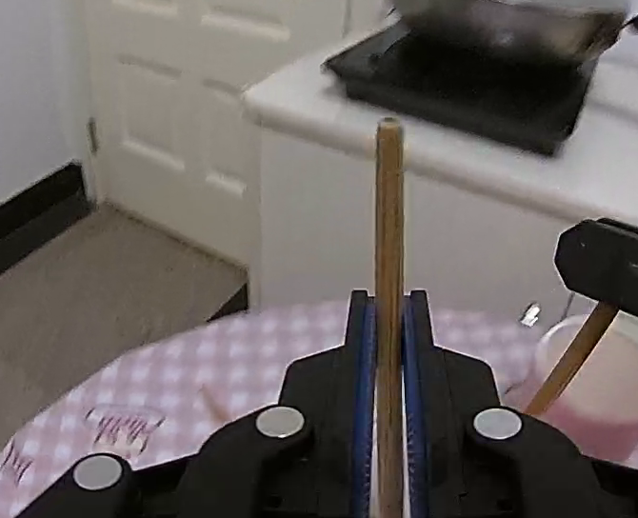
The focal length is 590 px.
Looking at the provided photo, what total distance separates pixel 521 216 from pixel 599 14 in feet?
0.768

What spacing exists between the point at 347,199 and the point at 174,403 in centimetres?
31.5

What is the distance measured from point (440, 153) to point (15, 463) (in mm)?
457

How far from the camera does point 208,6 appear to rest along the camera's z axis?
1.191m

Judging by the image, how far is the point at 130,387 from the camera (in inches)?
15.94

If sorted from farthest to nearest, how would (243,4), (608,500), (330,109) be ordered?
(243,4), (330,109), (608,500)

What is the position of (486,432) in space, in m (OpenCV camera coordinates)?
(0.023, 0.025, 0.078)

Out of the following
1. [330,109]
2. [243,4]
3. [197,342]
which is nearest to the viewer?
[197,342]

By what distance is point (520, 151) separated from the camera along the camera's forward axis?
0.566 metres

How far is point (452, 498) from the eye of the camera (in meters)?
0.072

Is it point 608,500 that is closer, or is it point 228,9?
point 608,500

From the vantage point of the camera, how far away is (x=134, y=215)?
1742 millimetres

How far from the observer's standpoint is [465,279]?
60.8cm

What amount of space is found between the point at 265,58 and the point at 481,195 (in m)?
0.786

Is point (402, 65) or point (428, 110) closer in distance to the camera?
point (428, 110)

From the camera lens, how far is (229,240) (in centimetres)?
156.3

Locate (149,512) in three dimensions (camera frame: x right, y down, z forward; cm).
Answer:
(-2.4, 3.5, 7.3)

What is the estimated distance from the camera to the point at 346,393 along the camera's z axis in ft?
0.301

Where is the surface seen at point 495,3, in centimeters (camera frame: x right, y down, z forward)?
(17.5, -25.4, 53.0)

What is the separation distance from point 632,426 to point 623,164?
15.16 inches

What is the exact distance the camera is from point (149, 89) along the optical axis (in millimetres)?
1426

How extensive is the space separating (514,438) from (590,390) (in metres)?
0.288

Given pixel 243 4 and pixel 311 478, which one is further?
pixel 243 4
